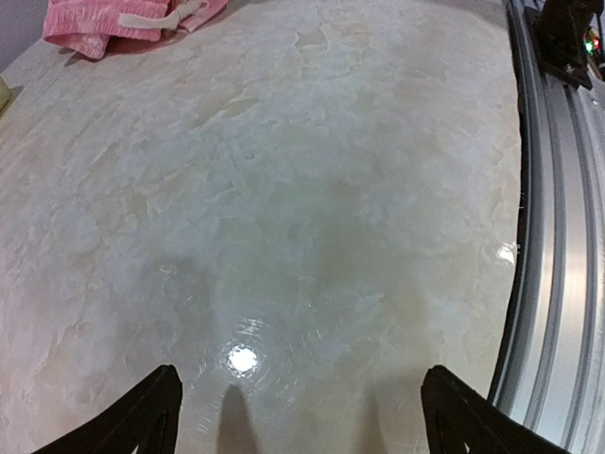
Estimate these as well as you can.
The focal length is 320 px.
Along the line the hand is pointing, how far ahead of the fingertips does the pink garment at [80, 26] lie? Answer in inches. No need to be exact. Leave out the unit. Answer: 10
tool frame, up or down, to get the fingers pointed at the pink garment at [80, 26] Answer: up
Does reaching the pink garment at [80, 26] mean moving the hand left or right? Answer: left
